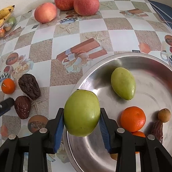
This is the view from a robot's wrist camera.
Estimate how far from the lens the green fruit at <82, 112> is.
0.097m
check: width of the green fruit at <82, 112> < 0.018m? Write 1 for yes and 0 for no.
0
